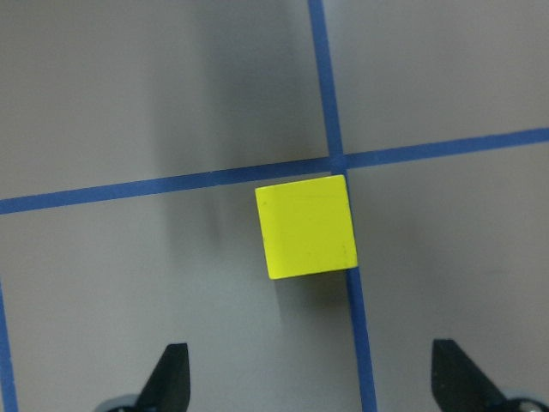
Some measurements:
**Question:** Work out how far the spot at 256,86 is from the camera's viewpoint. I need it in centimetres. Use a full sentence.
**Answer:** The spot at 256,86 sits 25.4 cm from the camera.

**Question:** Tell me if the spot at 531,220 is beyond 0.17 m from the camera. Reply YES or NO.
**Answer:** YES

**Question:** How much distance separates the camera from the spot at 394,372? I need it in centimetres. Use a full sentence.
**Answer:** The distance between the lens and the spot at 394,372 is 25.5 cm.

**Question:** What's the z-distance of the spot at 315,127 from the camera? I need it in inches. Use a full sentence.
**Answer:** From the lens, the spot at 315,127 is about 10.0 in away.

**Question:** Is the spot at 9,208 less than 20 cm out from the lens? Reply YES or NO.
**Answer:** NO

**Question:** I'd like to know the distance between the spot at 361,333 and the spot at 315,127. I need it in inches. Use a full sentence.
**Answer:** The distance of the spot at 361,333 from the spot at 315,127 is about 5.4 in.

